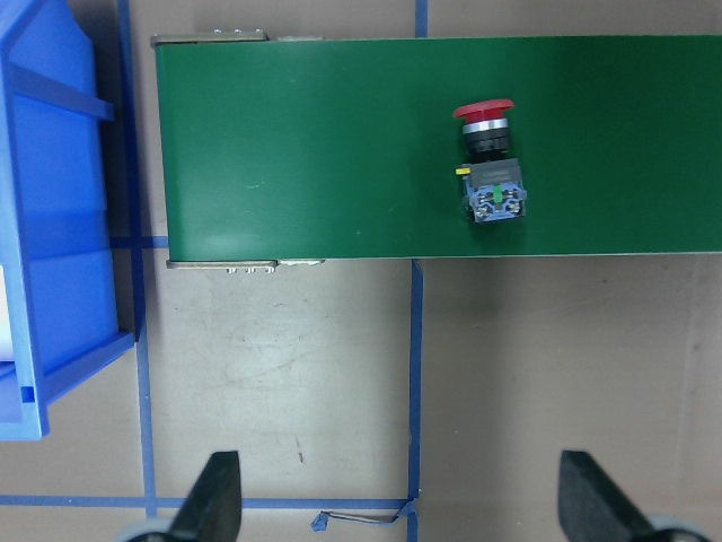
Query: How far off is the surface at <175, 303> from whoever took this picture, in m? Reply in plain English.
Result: The range from the camera to the surface at <175, 303> is 0.452 m.
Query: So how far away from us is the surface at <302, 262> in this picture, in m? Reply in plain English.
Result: The range from the camera to the surface at <302, 262> is 0.381 m.
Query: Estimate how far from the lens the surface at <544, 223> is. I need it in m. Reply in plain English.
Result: Measured from the camera, the surface at <544, 223> is 0.374 m away.
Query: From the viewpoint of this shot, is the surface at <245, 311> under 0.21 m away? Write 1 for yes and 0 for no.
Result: 0
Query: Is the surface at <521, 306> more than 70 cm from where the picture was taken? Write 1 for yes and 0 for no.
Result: 0
